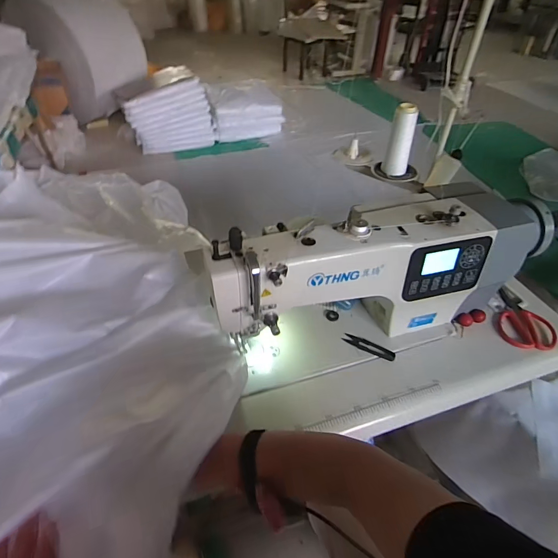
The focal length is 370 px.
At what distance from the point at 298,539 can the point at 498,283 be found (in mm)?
932

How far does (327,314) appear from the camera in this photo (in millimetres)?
742

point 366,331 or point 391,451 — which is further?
point 391,451

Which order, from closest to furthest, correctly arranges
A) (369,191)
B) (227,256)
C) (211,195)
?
1. (227,256)
2. (369,191)
3. (211,195)

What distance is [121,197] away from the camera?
143.7 cm

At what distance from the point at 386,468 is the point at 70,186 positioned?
4.892ft

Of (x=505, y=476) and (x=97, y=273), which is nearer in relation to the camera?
(x=97, y=273)

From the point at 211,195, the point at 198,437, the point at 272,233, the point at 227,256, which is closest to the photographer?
the point at 198,437

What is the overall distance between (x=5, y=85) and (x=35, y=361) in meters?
2.346

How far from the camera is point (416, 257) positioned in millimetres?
569

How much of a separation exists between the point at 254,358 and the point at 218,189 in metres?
2.101

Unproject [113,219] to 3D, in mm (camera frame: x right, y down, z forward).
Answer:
(-600, -216, 1330)

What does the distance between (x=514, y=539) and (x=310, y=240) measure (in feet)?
1.292

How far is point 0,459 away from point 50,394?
0.091m

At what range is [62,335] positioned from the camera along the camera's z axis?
587 mm

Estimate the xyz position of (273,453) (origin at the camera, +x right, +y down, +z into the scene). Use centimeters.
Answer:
(-0.7, 21.2, 44.6)

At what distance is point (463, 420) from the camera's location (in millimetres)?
945

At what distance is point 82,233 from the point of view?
736mm

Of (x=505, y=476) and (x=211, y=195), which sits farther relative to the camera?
(x=211, y=195)

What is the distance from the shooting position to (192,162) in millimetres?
2639

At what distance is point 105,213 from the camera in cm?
134.7

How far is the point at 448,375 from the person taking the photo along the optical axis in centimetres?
64.5

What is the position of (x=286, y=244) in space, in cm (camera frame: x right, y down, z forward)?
(1.1, -5.0, 53.6)
